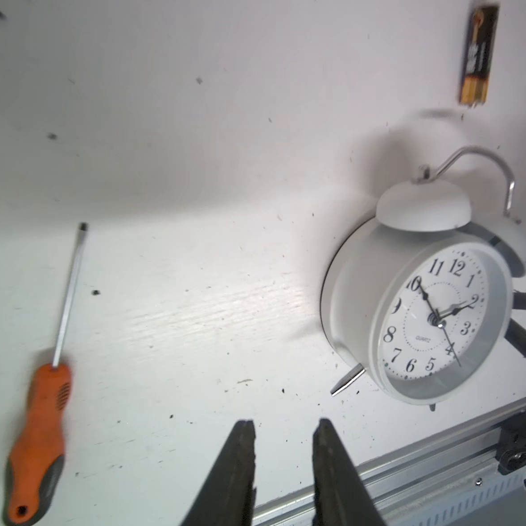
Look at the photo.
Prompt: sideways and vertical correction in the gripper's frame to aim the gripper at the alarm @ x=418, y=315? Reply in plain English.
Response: In the tool frame, pointing the fingers straight at the alarm @ x=418, y=315 calls for a shift of 0.088 metres to the right and 0.030 metres down.

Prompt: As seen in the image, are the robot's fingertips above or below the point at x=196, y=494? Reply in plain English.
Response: In the image, the robot's fingertips are above the point at x=196, y=494.

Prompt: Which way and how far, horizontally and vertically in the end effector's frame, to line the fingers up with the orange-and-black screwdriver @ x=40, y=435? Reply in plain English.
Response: The sideways and vertical offset from the gripper's axis to the orange-and-black screwdriver @ x=40, y=435 is 0.128 metres to the left and 0.058 metres down.

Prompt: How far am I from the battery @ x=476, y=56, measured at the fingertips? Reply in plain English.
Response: From the fingertips, the distance to the battery @ x=476, y=56 comes to 0.224 metres.

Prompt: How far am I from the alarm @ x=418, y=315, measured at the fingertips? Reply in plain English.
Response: From the fingertips, the distance to the alarm @ x=418, y=315 comes to 0.137 metres.

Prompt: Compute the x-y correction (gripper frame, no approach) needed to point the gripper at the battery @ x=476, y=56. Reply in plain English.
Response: The alignment correction needed for the battery @ x=476, y=56 in gripper coordinates is 0.118 metres to the right and 0.111 metres up.

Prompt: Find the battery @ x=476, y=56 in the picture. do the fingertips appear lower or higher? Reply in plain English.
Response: The fingertips are lower in the picture.

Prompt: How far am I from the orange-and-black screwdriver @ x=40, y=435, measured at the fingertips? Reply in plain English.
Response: From the fingertips, the distance to the orange-and-black screwdriver @ x=40, y=435 comes to 0.146 metres.

